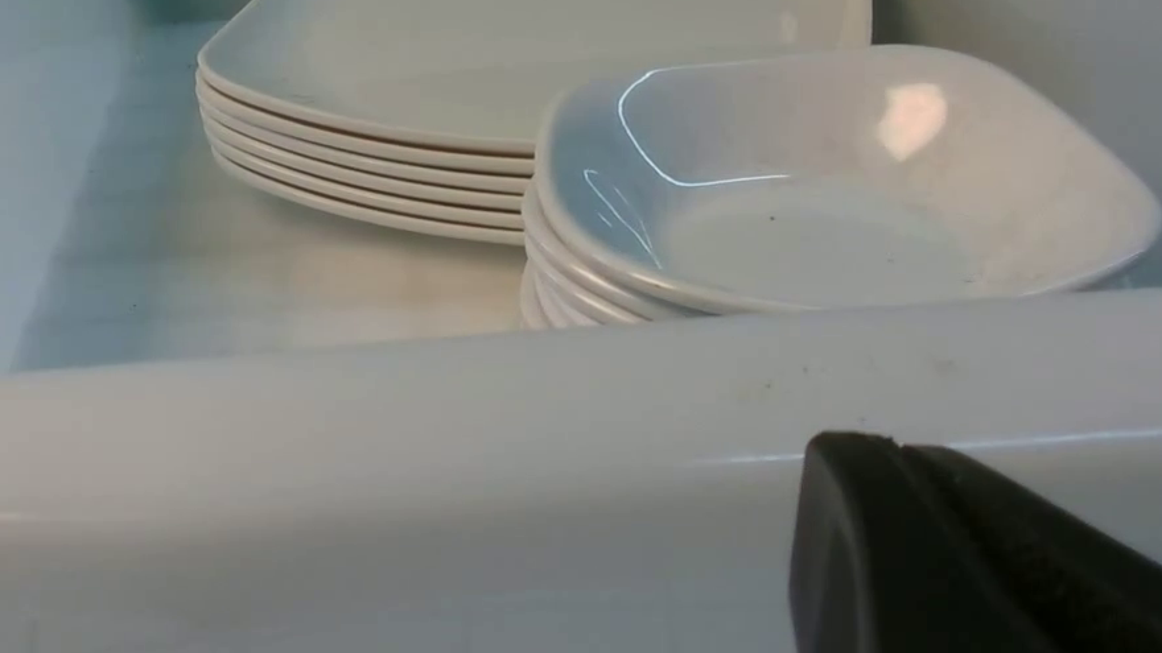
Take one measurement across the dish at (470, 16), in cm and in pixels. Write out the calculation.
True size ~ 23.9 cm
Opposite edges: (237, 13), (871, 22)
Size in the image = sqrt((871 - 237)**2 + (22 - 13)**2) = 634 px
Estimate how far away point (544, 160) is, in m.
0.279
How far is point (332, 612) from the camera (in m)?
0.145
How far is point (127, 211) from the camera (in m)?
0.451
